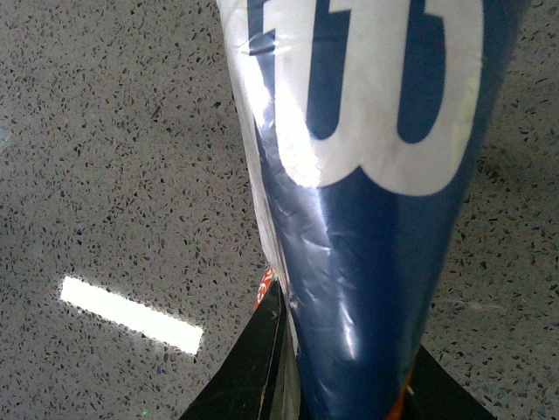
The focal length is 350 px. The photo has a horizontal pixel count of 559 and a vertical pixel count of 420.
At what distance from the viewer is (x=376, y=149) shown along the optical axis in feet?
0.189

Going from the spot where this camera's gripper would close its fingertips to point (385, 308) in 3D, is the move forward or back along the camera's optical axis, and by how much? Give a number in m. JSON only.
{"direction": "back", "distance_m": 0.040}

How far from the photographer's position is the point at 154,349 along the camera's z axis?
168 mm

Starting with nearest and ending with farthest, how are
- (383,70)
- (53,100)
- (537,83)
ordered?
(383,70) → (537,83) → (53,100)

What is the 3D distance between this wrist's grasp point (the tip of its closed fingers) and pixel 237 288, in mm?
62

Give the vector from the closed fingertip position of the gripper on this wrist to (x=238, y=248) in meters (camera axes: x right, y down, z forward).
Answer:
(-0.026, -0.008, 0.054)

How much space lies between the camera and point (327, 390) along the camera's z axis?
65mm

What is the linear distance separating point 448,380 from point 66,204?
18.8 cm

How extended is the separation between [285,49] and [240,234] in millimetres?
102

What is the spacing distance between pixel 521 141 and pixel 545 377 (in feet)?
0.279

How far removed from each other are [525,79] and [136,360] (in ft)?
0.669

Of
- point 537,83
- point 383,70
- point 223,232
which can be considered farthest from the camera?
point 223,232

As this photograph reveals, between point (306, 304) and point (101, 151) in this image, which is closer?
point (306, 304)

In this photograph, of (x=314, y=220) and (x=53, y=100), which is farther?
(x=53, y=100)

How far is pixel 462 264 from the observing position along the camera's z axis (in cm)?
13.0

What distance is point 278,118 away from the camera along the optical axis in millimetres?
62

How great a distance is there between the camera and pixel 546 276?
0.122 meters

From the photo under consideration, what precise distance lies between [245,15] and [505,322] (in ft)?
0.436

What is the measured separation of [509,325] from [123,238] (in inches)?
6.69

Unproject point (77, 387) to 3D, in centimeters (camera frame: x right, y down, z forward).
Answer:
(-10.7, 9.1, 18.2)

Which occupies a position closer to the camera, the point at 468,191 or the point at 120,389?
the point at 468,191

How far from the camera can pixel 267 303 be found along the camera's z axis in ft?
0.281

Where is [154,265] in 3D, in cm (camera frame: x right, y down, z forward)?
(-6.0, 2.5, 16.7)

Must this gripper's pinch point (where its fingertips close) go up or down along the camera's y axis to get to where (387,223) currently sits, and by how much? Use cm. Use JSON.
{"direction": "up", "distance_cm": 2.1}

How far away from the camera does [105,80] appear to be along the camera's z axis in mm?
171

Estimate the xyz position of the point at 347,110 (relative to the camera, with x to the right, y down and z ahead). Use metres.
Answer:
(0.011, -0.017, 0.058)

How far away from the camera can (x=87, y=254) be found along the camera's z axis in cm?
17.8
